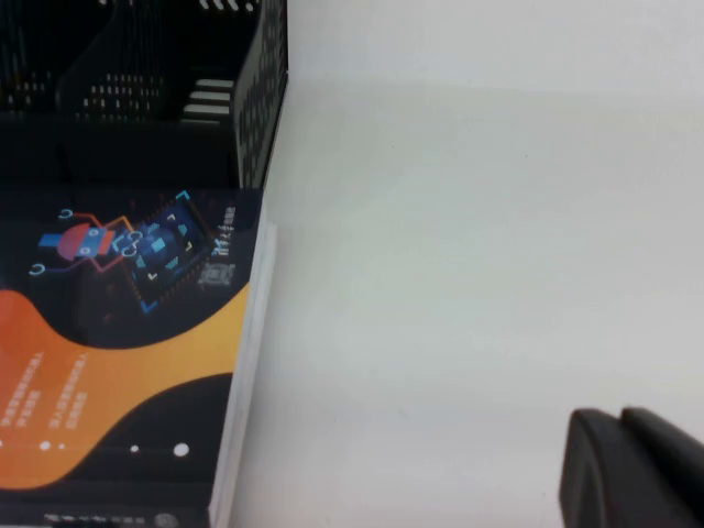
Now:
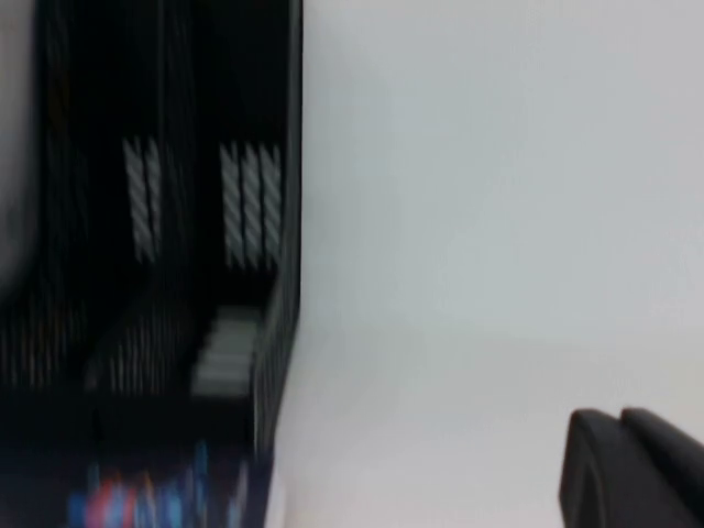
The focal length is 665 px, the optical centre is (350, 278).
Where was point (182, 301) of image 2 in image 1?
[152, 42]
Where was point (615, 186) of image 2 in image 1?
out of view
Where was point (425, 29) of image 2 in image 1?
out of view
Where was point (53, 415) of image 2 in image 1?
[15, 151]
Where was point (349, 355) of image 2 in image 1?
[342, 109]
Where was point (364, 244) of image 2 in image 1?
out of view
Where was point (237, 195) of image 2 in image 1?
out of view
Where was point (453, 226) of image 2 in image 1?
out of view
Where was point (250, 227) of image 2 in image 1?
out of view
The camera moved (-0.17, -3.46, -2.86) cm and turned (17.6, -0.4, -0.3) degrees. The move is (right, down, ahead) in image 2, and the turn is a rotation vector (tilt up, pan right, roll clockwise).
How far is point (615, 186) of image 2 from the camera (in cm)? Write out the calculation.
In image 1: out of view, so can't triangulate
Depth by eye ≈ 58.9 cm
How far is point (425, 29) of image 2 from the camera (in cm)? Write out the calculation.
In image 1: out of view, so can't triangulate
Depth by eye ≈ 53.9 cm
